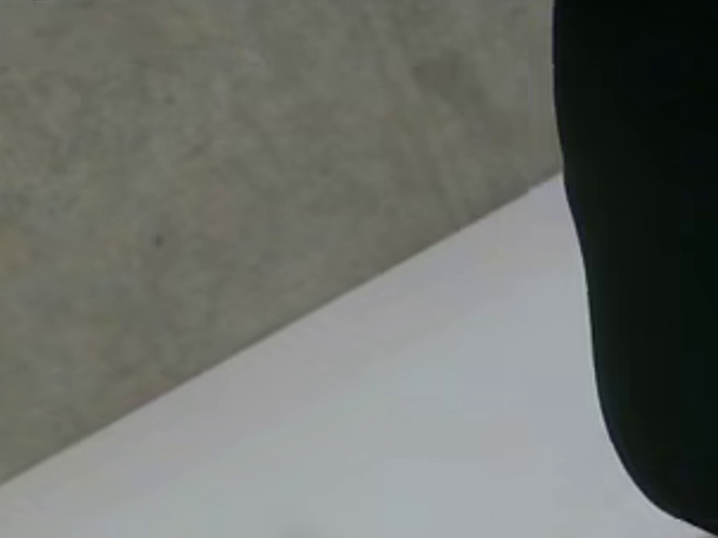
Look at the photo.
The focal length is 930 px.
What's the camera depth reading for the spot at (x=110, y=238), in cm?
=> 64.0
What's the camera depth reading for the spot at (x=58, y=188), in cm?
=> 62.5
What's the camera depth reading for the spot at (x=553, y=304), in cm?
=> 52.0
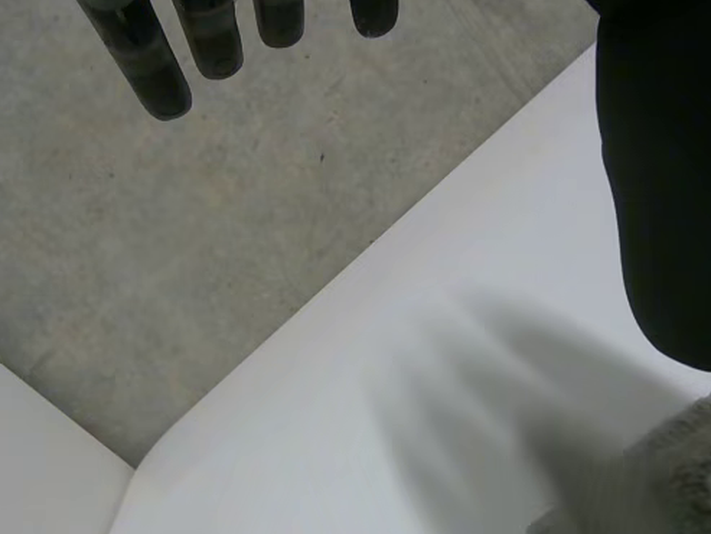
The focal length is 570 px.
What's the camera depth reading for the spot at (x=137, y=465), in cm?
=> 60.3
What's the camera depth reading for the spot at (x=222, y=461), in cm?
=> 42.3
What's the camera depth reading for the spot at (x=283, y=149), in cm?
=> 56.1
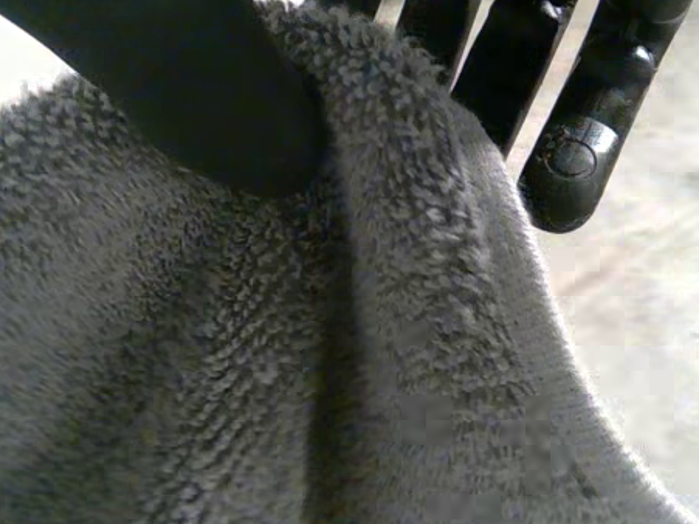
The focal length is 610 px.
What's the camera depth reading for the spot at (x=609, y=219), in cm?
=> 74.4
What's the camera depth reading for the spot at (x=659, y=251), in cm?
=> 71.8
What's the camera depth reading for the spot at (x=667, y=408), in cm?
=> 62.6
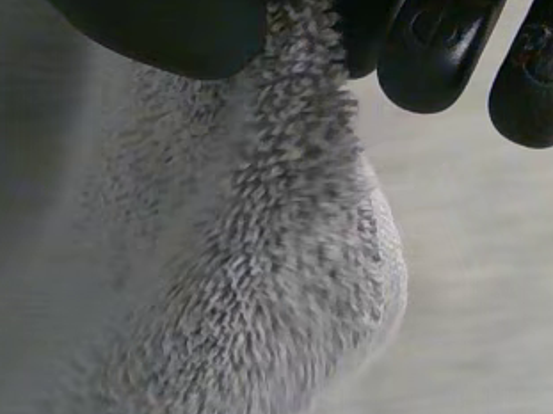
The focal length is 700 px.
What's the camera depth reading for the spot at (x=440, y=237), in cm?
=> 53.3
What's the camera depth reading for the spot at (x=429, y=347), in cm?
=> 52.1
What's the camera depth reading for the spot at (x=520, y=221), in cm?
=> 54.7
